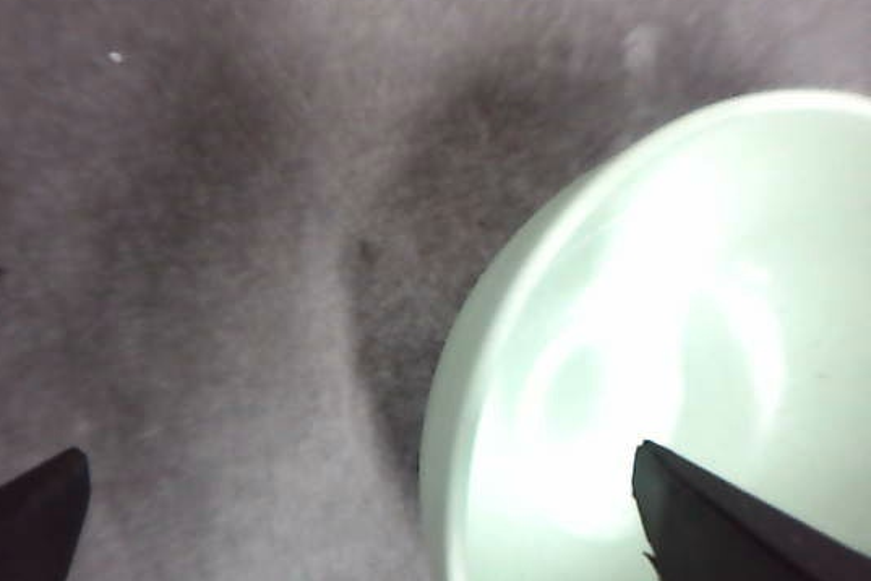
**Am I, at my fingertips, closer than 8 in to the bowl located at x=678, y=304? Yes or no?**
Yes.

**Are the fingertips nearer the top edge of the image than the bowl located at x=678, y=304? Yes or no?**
No.

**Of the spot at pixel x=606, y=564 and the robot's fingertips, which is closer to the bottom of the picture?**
The spot at pixel x=606, y=564.

